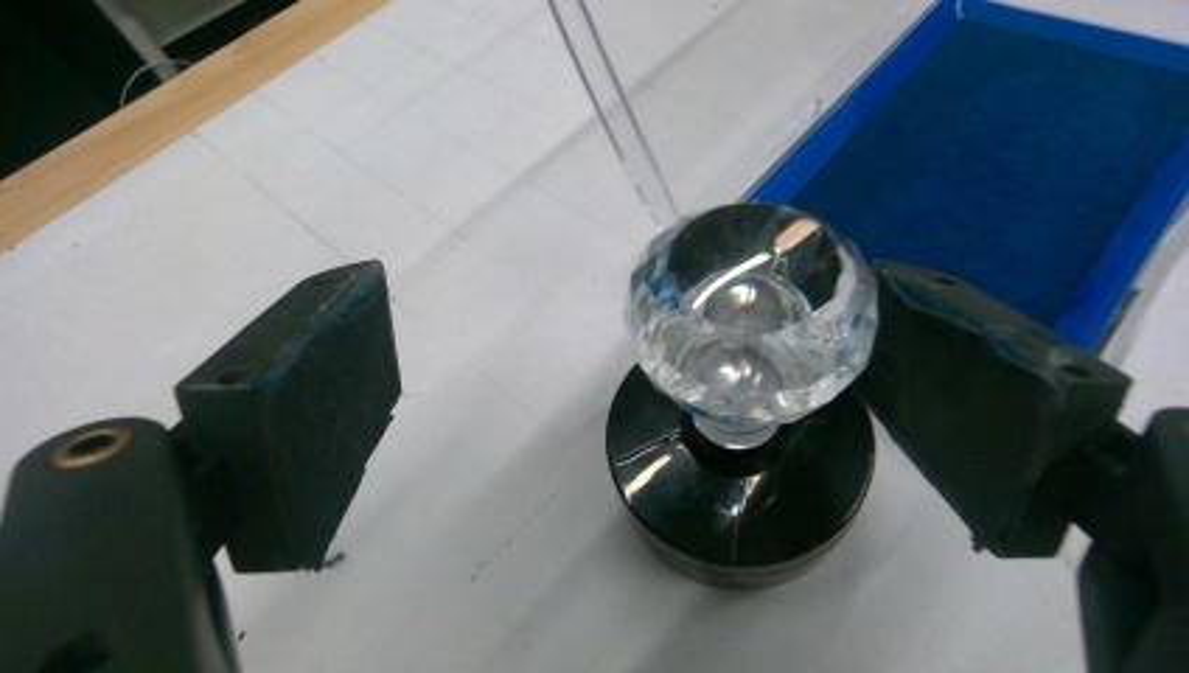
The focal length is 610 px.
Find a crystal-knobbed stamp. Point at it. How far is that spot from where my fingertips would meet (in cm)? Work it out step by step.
Where the fingertips would meet: pixel (622, 310), depth ≈ 10.8 cm
Crystal-knobbed stamp: pixel (744, 422), depth ≈ 8.7 cm
Forward = object depth - fingertip depth = 8.7 - 10.8 = -2.1 cm
Right of the fingertips ≈ 1.7 cm
Down from the fingertips ≈ 1.7 cm
Total distance = sqrt(forward^2 + right^2 + down^2) = sqrt((-2.1)^2 + 1.7^2 + 1.7^2) = 3.2 cm
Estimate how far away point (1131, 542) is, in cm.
6.2
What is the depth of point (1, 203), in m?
0.285
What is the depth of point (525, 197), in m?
0.201
